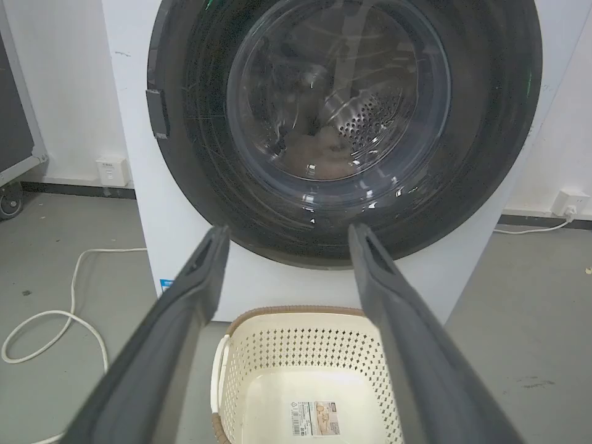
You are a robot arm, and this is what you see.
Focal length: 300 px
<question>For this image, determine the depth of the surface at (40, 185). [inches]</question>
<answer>Roughly 43.6 inches</answer>
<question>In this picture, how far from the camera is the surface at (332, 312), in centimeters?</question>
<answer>Roughly 55.2 centimeters</answer>
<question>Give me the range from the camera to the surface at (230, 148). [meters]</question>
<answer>Roughly 0.449 meters</answer>
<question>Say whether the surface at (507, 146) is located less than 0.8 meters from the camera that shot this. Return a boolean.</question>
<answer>True</answer>
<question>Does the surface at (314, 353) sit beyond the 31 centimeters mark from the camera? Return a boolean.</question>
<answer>True</answer>
